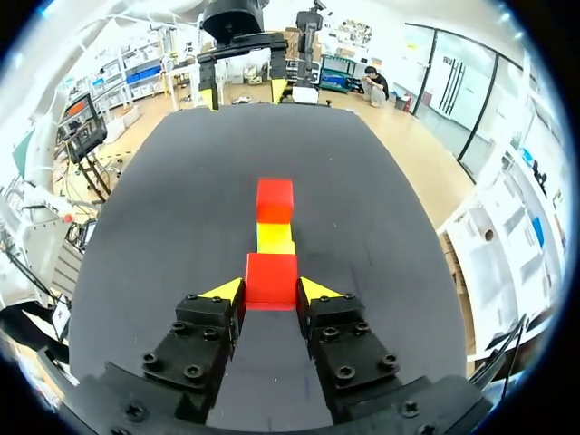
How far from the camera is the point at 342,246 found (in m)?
0.265

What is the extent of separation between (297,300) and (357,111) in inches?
130.80

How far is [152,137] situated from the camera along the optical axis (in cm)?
43.9

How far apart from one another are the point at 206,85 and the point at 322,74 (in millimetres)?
3996

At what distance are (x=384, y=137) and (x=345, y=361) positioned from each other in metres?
2.739

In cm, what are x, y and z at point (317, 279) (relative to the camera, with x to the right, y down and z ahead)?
(5.2, 8.9, 23.3)

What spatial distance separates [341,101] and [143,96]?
13.871ft

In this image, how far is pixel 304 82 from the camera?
6.739 feet

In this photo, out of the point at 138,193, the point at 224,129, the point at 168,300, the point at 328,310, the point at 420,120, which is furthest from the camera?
the point at 420,120

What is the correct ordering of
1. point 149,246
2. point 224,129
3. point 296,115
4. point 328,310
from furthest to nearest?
point 296,115
point 224,129
point 149,246
point 328,310

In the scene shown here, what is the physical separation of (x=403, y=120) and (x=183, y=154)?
3.897m

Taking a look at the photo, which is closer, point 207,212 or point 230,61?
point 207,212

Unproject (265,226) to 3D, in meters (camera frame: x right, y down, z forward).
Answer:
(-0.011, 0.014, 0.175)

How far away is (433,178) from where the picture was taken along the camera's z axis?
67.56 inches

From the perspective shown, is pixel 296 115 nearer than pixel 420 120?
Yes

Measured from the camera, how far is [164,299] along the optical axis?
19.9 cm

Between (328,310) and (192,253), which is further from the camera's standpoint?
(192,253)

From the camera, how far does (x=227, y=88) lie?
298.1cm

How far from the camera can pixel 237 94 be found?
2719 mm

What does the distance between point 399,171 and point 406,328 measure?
35.2 centimetres

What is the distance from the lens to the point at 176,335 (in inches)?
2.01

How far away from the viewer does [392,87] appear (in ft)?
11.465

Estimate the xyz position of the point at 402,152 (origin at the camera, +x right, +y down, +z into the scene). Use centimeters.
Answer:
(157.8, -73.8, 195.9)
